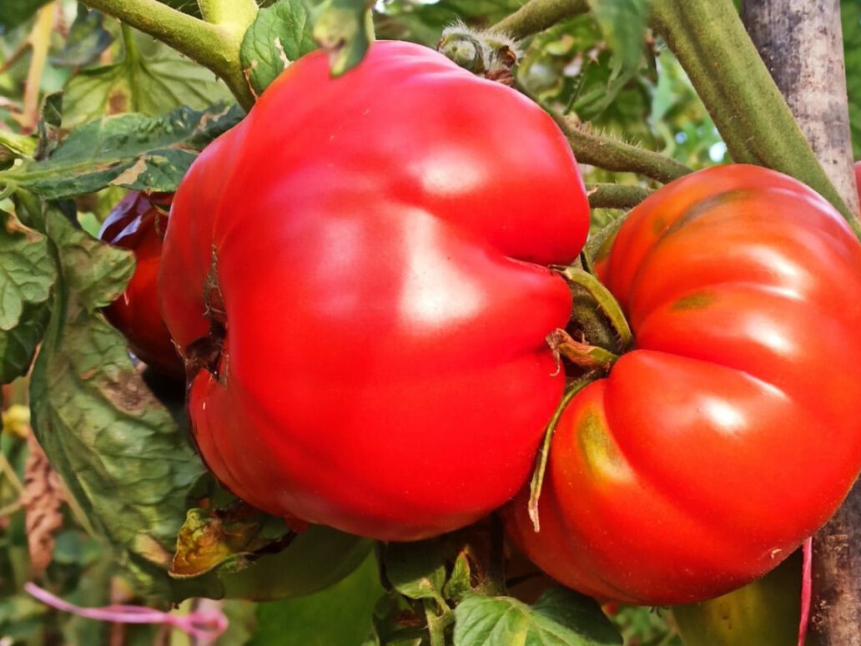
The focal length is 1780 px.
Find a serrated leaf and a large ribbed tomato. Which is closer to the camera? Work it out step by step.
Serrated leaf: at (108, 411), depth ≈ 41.1 cm
Large ribbed tomato: at (374, 295), depth ≈ 34.6 cm
Compare the depths: 34.6 < 41.1
Closer: large ribbed tomato
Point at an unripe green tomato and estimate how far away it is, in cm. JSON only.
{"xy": [774, 620], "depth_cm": 43.0}
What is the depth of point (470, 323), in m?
0.35
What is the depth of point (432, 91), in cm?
36.0
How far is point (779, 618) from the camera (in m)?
0.43
